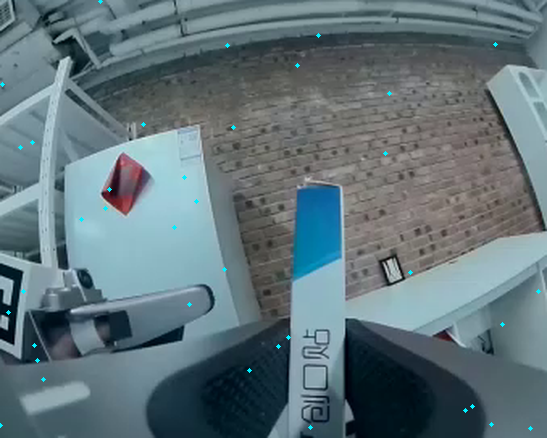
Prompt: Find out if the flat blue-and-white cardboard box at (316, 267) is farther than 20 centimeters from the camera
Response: nope

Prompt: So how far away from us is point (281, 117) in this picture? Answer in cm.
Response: 142.5

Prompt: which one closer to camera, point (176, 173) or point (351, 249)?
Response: point (176, 173)

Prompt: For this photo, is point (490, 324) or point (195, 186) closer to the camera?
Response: point (195, 186)

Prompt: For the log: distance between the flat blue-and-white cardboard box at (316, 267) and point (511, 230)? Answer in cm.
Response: 196.4

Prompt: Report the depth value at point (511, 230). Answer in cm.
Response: 121.0

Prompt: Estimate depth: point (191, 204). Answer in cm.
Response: 72.0

